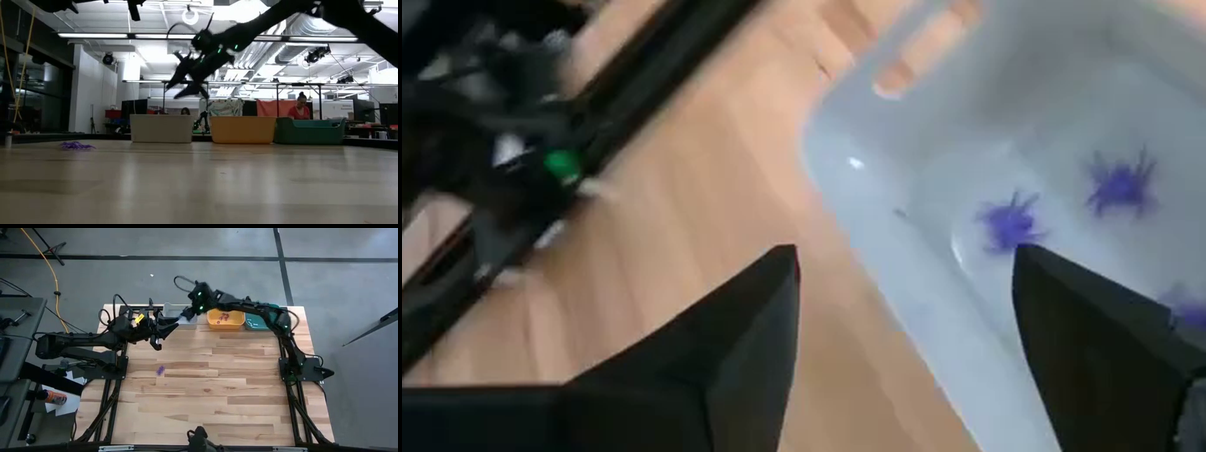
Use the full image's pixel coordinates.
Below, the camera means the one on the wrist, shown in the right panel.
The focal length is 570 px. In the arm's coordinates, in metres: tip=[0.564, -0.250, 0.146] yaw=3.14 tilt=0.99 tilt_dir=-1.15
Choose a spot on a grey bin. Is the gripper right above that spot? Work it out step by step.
Grey bin: at (867, 156)
Spot straight below the gripper: (1086, 371)
Offset right in the image ≈ -0.062 m
Offset up in the image ≈ 0.086 m
Image right, in the arm's axes = (cos(yaw), sin(yaw)) = (cos(3.14), sin(3.14)) = (-1.000, 0.002)
Image up, in the arm's axes = (-sin(yaw), cos(yaw)) = (-0.002, -1.000)
Move = offset right × image right + offset up × image up = -0.062 × (-1.000, 0.002) + 0.086 × (-0.002, -1.000) = (0.062, -0.086) m
Target = tip + move = (0.564, -0.250) + (0.062, -0.086) = (0.626, -0.336) m
Distance to move = √(0.062² + (-0.086)²) = 0.106 m
Lined up (within 0.02 m)? 0.106 ≥ 0.02, so no
